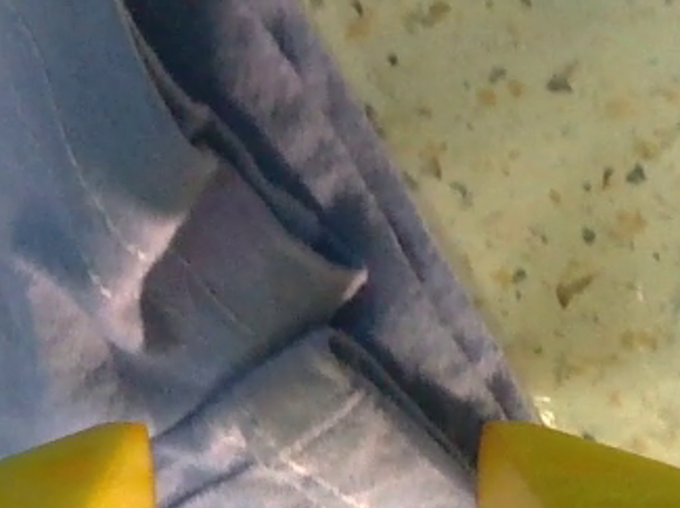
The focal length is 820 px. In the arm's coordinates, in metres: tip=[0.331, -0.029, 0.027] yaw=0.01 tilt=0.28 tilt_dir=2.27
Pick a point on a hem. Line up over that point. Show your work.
Hem: at (300, 446)
Where the gripper would land: (326, 423)
Gap right in the picture ≈ -0.003 m
Gap up in the picture ≈ -0.004 m
Picture right, in the arm's axes = (cos(yaw), sin(yaw)) = (cos(0.01), sin(0.01)) = (1.000, 0.010)
Picture up, in the arm's axes = (-sin(yaw), cos(yaw)) = (-0.010, 1.000)
Move = gap right × picture right + gap up × picture up = -0.003 × (1.000, 0.010) + (-0.004) × (-0.010, 1.000) = (-0.003, -0.004) m
Target = tip + move = (0.331, -0.029) + (-0.003, -0.004) = (0.328, -0.033) m
Distance to move = √((-0.003)² + (-0.004)²) = 0.005 m
Lined up before the move (within 0.02 m)? 0.005 < 0.02, so yes
